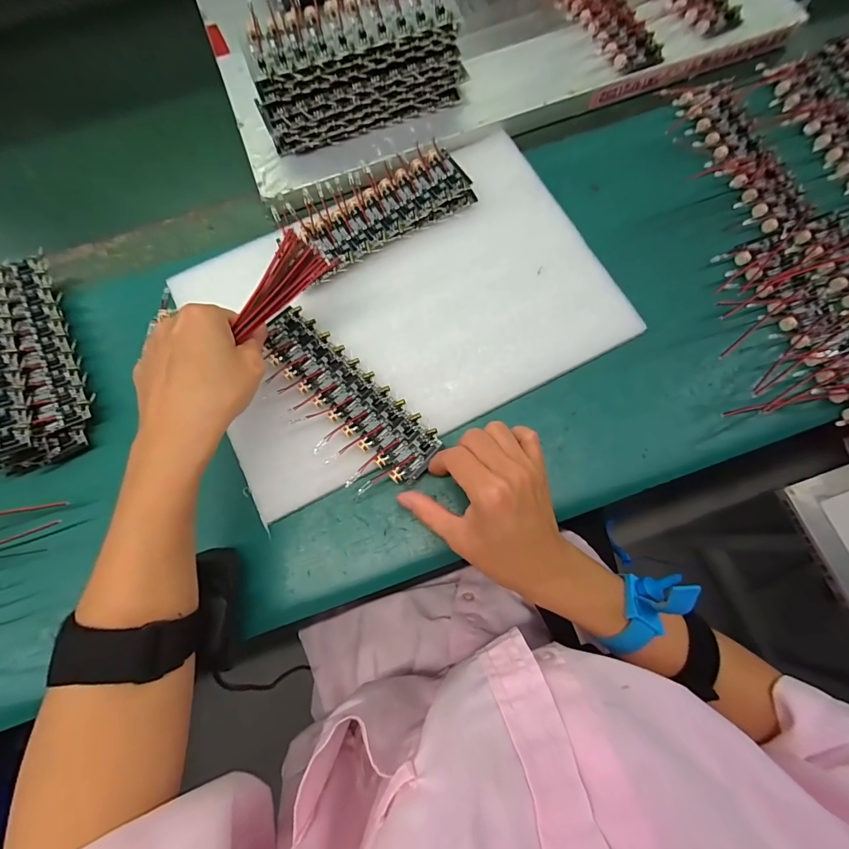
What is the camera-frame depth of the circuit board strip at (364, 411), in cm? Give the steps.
Edges: (267, 325), (425, 472)
Physical size across the line of sight ≈ 15.6 cm
Size in the image = √((425 - 267)² + (472 - 325)²) = 216 px
Focal length ≈ 410 px
Distance = focal length · physical size / size in the image = 410 · 15.6 / 216 = 29.6 cm
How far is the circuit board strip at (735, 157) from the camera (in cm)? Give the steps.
Edges: (692, 88), (786, 224)
Physical size across the line of sight ≈ 14.4 cm
Size in the image = √((786 - 692)² + (224 - 88)²) = 165 px
Distance = focal length · physical size / size in the image = 410 · 14.4 / 165 = 35.8 cm
